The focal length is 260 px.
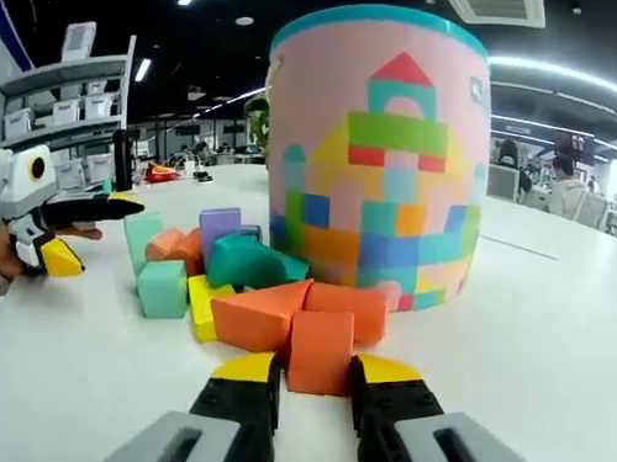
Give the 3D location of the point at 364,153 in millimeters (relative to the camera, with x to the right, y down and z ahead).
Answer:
(31, -43, 136)

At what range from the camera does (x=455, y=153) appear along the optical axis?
13.4cm

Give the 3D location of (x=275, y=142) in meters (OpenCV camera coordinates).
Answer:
(-0.024, -0.065, 0.182)

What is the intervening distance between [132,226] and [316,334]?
146 millimetres

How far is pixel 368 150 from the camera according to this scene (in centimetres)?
13.6

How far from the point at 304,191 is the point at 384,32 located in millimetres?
112

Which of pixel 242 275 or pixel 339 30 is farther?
pixel 242 275

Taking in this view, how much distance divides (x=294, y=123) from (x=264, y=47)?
4.275 m

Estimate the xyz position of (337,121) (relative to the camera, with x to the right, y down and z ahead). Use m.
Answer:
(0.016, -0.062, 0.137)

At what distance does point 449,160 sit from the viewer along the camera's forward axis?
13.5cm

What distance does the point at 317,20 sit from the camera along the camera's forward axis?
123 mm

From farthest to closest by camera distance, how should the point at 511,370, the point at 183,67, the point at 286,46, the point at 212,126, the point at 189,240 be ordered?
1. the point at 212,126
2. the point at 183,67
3. the point at 189,240
4. the point at 286,46
5. the point at 511,370

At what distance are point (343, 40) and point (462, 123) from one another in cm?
8.6

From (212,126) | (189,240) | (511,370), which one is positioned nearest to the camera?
(511,370)

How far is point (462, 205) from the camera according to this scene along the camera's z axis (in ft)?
0.484

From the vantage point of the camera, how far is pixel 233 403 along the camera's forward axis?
6.2cm

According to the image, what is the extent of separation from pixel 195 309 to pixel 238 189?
544 millimetres

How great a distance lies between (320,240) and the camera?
16.3 centimetres

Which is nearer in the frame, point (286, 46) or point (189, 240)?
point (286, 46)

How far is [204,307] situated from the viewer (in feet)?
0.457

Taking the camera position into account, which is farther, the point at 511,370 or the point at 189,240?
the point at 189,240

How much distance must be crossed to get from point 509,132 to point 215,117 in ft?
21.231

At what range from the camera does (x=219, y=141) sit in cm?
547.9
